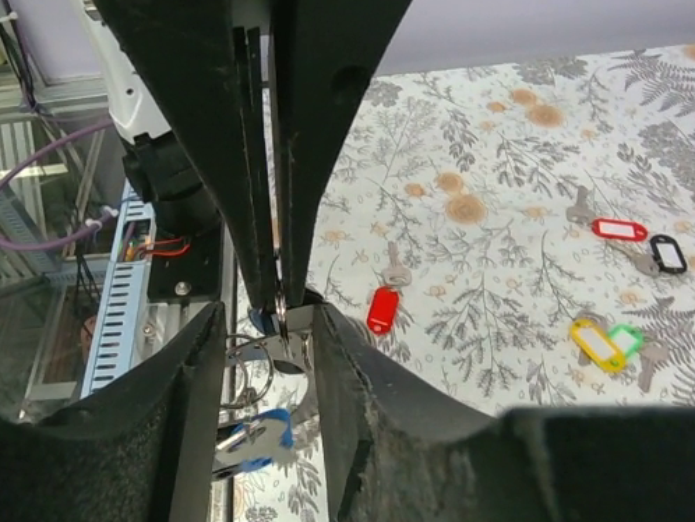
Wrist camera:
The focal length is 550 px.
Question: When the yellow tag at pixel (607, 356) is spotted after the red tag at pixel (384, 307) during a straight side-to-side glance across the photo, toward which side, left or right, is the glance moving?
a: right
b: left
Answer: a

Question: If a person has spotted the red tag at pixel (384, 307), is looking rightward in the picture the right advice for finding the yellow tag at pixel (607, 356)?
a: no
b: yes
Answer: b

